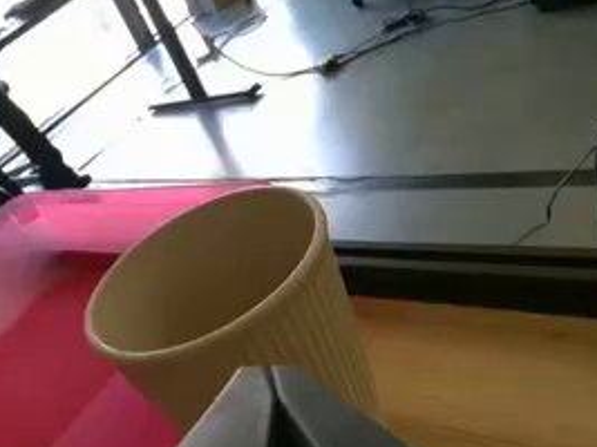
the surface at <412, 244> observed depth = 35.7 centimetres
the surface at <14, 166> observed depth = 324.6 centimetres
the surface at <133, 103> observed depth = 393.9 centimetres
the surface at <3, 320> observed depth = 48.2 centimetres
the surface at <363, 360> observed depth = 24.1 centimetres
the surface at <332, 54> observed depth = 330.7 centimetres
